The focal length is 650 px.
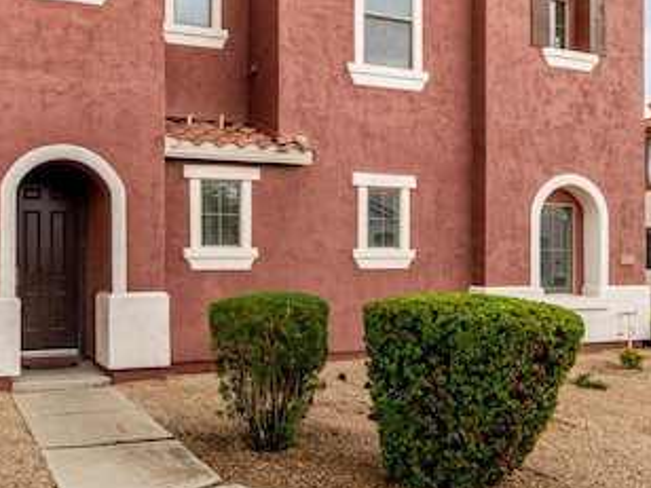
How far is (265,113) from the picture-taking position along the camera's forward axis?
415 inches

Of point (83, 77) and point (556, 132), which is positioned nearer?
point (83, 77)

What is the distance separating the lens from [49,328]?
9.41 m

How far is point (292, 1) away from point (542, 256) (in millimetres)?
6615

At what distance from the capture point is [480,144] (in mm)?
11819

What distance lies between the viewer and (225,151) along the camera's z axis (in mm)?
9317

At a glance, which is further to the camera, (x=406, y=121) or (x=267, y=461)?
(x=406, y=121)

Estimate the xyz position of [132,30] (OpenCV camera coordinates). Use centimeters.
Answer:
(-260, -288, 837)

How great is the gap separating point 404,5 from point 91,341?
7.56 metres

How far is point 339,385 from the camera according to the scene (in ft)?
29.4

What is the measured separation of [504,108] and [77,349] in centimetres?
823

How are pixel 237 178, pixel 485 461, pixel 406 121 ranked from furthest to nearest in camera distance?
pixel 406 121
pixel 237 178
pixel 485 461

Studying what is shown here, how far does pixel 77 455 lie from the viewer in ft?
18.0

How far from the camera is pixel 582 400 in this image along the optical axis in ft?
28.6

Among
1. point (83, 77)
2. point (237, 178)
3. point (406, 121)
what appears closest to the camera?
point (83, 77)

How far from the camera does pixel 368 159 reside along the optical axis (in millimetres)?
11009

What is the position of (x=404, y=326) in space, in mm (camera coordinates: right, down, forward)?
(535, 580, 4857)

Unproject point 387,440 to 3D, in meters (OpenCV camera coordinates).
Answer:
(0.43, 1.45, 5.08)

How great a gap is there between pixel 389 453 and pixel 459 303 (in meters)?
1.23

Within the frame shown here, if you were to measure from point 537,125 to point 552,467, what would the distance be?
7.81 metres

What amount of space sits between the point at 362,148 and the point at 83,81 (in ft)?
15.5

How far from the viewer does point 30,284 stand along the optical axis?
9.26 meters

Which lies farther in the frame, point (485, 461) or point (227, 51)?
point (227, 51)
